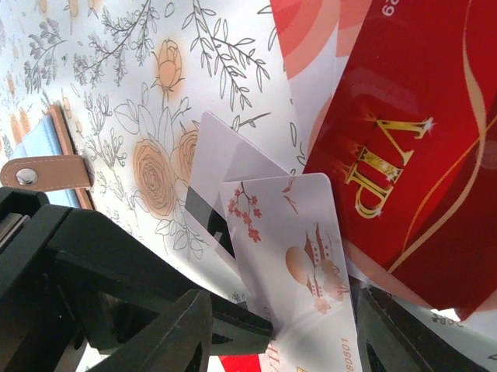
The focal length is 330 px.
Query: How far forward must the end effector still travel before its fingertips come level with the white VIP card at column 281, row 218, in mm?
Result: 22
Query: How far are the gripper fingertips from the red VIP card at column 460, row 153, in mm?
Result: 60
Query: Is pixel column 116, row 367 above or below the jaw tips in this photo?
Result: below
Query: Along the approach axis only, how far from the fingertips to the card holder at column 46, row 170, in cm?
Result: 11
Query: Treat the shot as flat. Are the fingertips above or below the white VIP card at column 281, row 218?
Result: below
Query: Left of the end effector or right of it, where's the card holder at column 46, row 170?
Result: left
